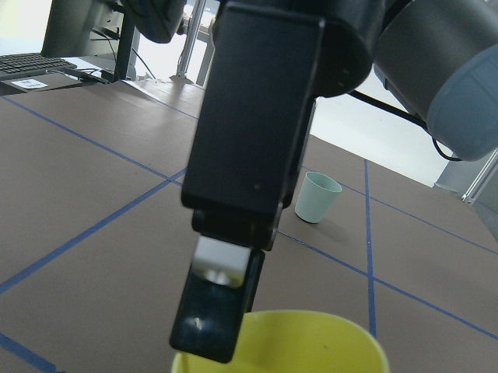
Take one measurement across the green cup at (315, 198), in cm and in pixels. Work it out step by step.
Physical size ~ 6.9 cm
Edge pixels: (299, 193), (332, 204)
Size in the image = sqrt((332 - 299)**2 + (204 - 193)**2) = 35 px
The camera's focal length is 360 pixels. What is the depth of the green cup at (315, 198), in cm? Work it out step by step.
Distance from the camera = focal length * physical size / size in the image = 360 * 6.9 / 35 = 71.0 cm
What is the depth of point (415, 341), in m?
0.527
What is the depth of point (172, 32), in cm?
20.1
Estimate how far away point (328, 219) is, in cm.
78.3
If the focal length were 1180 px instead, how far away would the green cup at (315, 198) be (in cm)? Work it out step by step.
Distance from the camera = focal length * physical size / size in the image = 1180 * 6.9 / 35 = 232.6 cm
